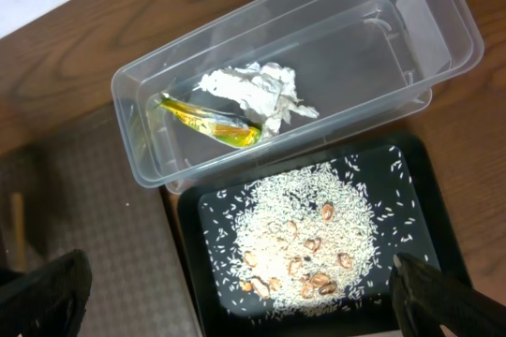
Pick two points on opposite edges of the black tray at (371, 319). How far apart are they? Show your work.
Physical size ≈ 29.6 cm
Edges: (190, 286), (447, 215)
Size in pixels = √((447 − 190)² + (286 − 215)²) = 267 px
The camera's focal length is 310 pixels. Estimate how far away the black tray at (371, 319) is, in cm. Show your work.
Depth = focal length × physical size / size in pixels = 310 × 29.6 / 267 = 34.4 cm
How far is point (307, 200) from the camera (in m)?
0.354
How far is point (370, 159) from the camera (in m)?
0.340
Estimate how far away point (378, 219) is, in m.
0.333
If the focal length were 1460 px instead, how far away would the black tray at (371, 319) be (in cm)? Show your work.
Depth = focal length × physical size / size in pixels = 1460 × 29.6 / 267 = 161.9 cm
